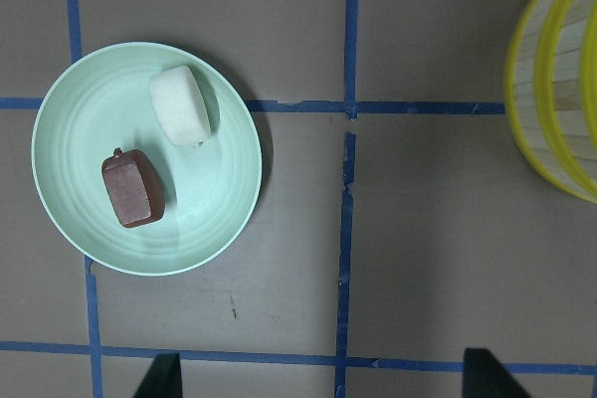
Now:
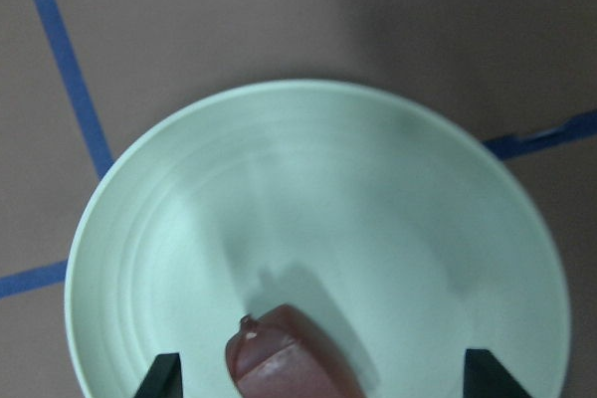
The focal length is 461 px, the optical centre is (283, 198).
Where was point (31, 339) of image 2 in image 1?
[9, 133]
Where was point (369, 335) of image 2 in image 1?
[178, 183]
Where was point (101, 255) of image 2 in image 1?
[59, 99]
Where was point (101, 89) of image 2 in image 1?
[85, 18]
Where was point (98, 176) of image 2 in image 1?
[69, 61]
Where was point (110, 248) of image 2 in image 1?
[65, 97]
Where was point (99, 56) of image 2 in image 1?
[88, 1]
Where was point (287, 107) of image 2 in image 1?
[167, 59]
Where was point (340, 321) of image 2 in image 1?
[167, 172]
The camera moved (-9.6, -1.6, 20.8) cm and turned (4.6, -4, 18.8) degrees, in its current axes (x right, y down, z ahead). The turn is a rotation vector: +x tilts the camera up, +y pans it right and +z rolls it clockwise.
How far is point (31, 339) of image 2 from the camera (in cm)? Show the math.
Same point in image 1: (9, 133)
Lens distortion: small
Without the rotation = (9, 133) rotated by (-4.6, 4, -18.8) degrees = (50, 254)
Shift in y = 254 − 339 = -85 px
Pixels from centre = 254 − 198 = 56 px
Depth = (focal length × move down − pixels from centre × move ahead) ÷ shift = (461 × (-1.6) − 56 × 20.8) ÷ (-85) = (-737.6 − 1164.8) ÷ (-85) = -1902.4 ÷ (-85) = 22.4 cm
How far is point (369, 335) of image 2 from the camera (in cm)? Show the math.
Same point in image 1: (178, 183)
Lens distortion: small
Without the rotation = (178, 183) rotated by (-4.6, 4, -18.8) degrees = (217, 248)
Shift in x = 217 − 369 = -152 px
Pixels from centre = 217 − 283 = -66 px
Depth = (focal length × move right − pixels from centre × move ahead) ÷ shift = (461 × (-9.6) − (-66) × 20.8) ÷ (-152) = (-4425.6 − (-1372.8)) ÷ (-152) = -3052.8 ÷ (-152) = 20.1 cm
